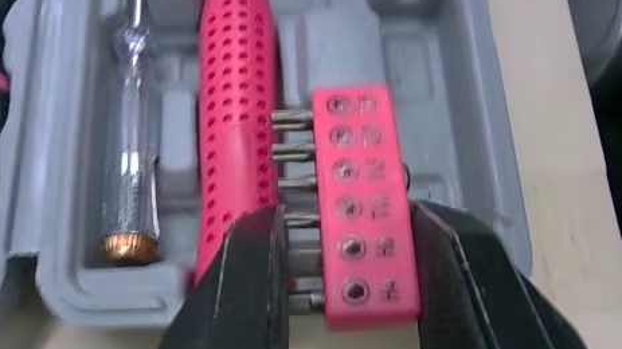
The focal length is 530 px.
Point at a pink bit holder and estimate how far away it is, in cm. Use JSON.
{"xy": [353, 183], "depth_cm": 9.5}
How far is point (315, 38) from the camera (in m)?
0.153
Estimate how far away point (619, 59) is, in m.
0.237
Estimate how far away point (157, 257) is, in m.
0.133
